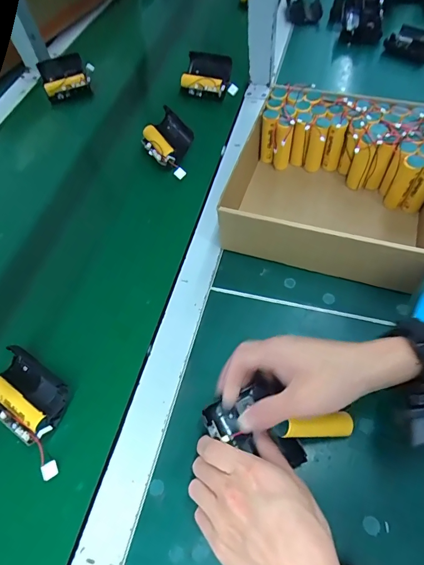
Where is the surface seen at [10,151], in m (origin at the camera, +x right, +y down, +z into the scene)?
(-0.397, -0.258, 0.722)

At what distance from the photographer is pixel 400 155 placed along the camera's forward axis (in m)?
0.414

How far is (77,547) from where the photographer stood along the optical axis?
0.307 meters

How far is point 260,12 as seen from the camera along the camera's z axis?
0.543m

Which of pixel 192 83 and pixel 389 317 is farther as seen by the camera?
pixel 192 83

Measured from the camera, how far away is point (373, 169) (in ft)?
1.497

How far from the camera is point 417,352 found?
277 millimetres

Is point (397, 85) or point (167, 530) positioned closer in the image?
point (167, 530)

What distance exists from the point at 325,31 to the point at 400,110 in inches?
17.07

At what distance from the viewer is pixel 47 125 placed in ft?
2.389

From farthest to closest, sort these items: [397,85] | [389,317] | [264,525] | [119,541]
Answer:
[397,85] → [389,317] → [119,541] → [264,525]

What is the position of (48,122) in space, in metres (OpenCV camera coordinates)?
(-0.323, -0.318, 0.726)

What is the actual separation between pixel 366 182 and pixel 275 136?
0.438 feet

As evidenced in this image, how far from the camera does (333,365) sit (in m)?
0.281

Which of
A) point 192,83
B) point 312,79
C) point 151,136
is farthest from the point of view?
point 312,79

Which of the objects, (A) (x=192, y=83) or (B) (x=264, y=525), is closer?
(B) (x=264, y=525)

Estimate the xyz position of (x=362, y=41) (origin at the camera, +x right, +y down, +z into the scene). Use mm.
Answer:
(284, -455, 691)

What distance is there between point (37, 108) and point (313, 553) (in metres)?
0.798

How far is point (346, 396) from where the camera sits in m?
0.280

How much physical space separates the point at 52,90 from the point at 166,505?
0.678m

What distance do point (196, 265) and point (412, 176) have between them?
269 millimetres

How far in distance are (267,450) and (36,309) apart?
1.228 feet

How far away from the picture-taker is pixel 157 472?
33.3 cm
